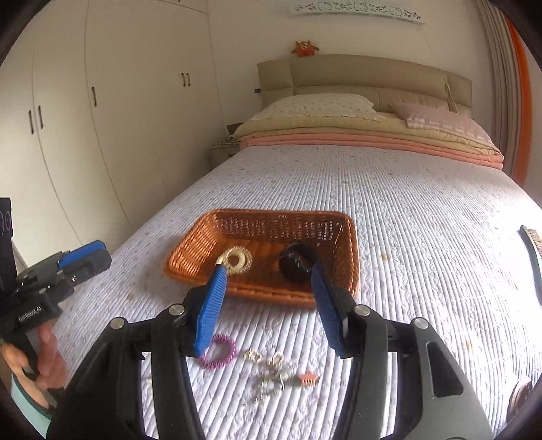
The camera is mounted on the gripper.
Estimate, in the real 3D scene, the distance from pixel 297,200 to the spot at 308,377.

433 mm

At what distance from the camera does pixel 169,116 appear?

1273 mm

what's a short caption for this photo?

gripper reaching over scattered small items

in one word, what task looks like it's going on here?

tidying

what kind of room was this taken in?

a bedroom

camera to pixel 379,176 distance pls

635 mm

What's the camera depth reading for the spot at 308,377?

184 mm

